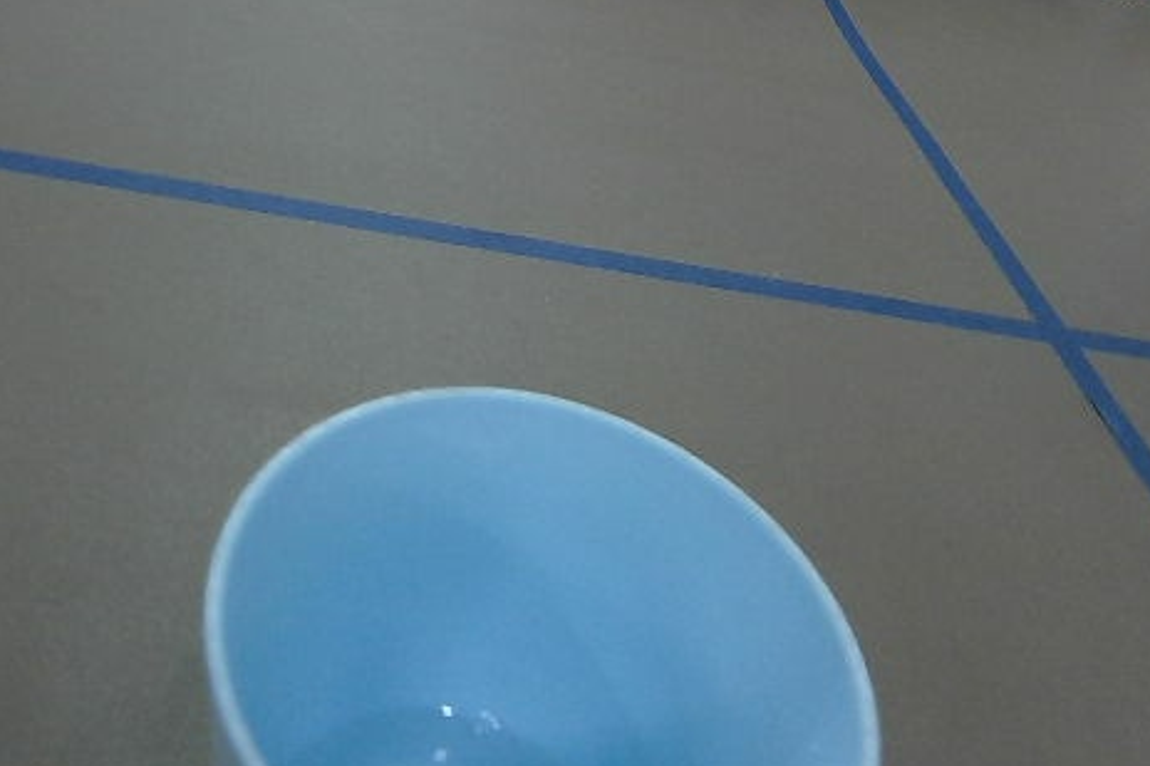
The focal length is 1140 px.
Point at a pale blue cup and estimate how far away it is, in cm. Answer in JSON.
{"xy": [506, 630], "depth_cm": 18.9}
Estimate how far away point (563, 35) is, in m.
0.484
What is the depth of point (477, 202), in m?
0.365
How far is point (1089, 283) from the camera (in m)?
0.395
